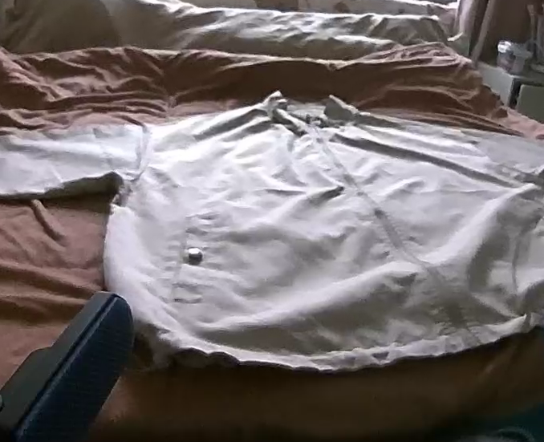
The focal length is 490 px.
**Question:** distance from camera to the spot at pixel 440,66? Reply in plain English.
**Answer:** From the lens, the spot at pixel 440,66 is about 116.4 cm away.

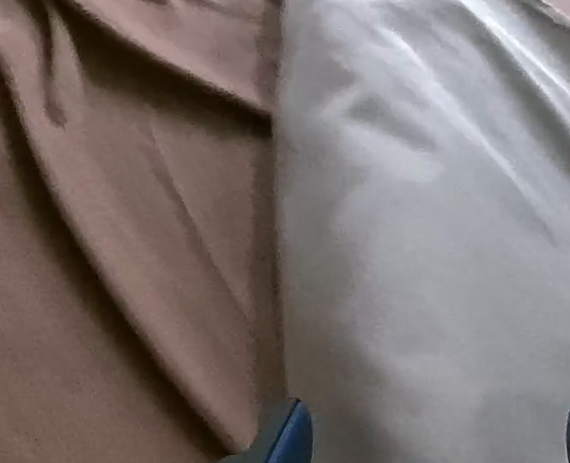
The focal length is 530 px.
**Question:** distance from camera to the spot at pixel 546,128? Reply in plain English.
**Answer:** From the lens, the spot at pixel 546,128 is about 22.5 cm away.

